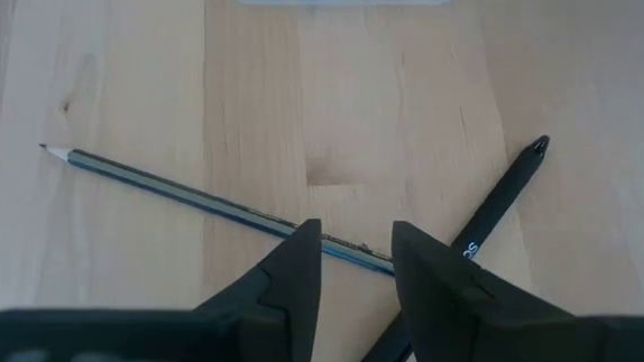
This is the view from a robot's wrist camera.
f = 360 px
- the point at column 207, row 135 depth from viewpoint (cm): 16.9
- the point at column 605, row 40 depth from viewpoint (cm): 18.7
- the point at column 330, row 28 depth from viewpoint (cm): 18.5
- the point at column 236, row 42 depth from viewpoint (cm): 18.2
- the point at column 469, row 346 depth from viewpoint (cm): 6.2
